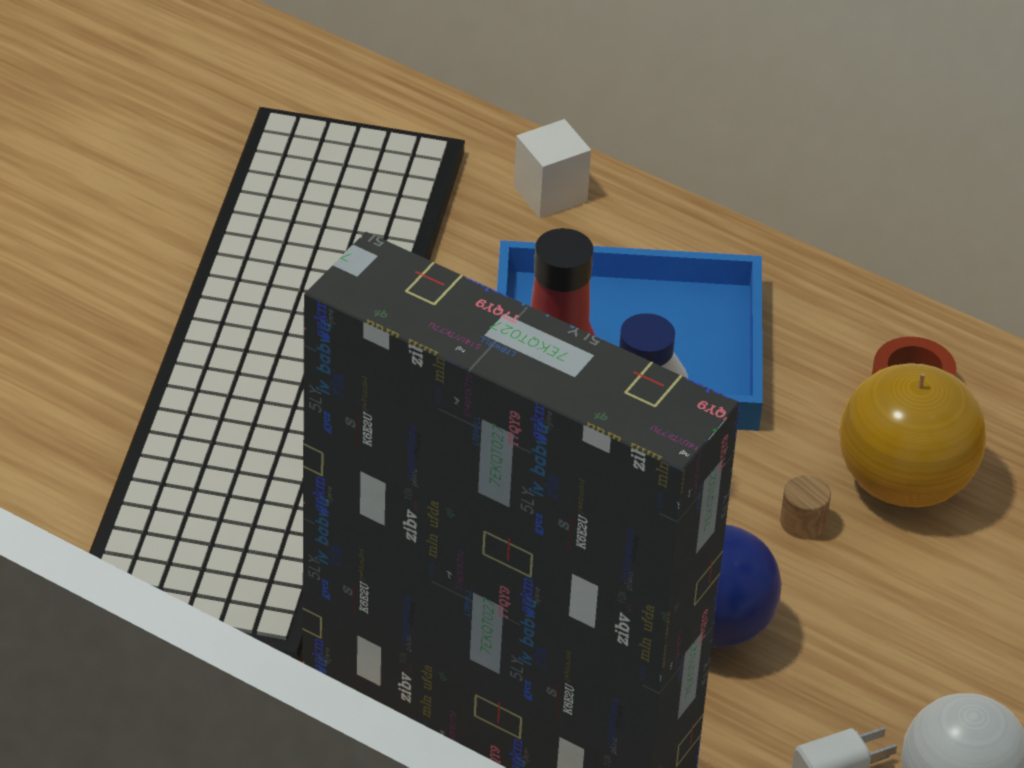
- camera to the block at (x=552, y=168) distance pls
Report lengths in m.
- roughly 2.29 metres
- Given the box at (x=507, y=519) and the spot at pixel (x=1004, y=324), return the one farther from the camera.
- the spot at pixel (x=1004, y=324)
- Please report the distance between the lens and the cylinder at (x=805, y=507). Report lengths in m.
- roughly 2.12 metres
- Does the spot at pixel (x=736, y=389) sit beyond the 5 metres mark from the camera?
- no
- What's the z-distance of the keyboard at (x=244, y=366) from the camera, in m?
- roughly 2.19 metres
- does the camera sit more than 4 metres from the spot at pixel (x=425, y=212)
- no
- Find the depth of the spot at pixel (x=601, y=534). Report lengths in m.
- roughly 1.82 metres
